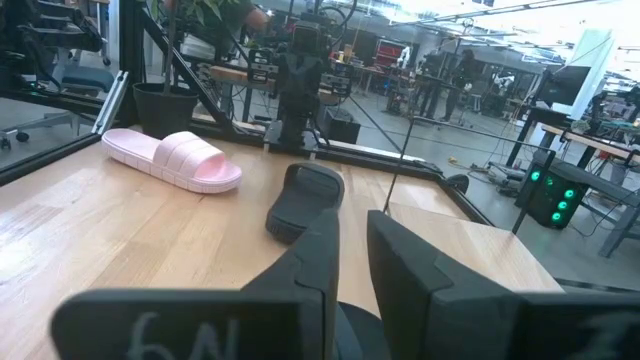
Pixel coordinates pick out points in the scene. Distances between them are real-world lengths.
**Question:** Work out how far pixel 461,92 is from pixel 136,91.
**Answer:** Approximately 4.56 meters.

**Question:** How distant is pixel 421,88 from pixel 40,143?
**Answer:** Approximately 4.20 meters.

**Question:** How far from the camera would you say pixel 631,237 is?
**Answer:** Approximately 3.05 meters.

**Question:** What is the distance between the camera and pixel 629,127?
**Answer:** Approximately 3.17 meters.

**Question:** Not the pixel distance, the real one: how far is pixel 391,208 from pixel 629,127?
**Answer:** Approximately 4.02 meters.

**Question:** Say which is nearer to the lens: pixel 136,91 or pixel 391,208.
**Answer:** Pixel 391,208.

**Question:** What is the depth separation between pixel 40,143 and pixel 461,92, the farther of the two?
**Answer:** Approximately 2.02 meters.

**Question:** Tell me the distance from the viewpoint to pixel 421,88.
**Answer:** Approximately 4.51 meters.

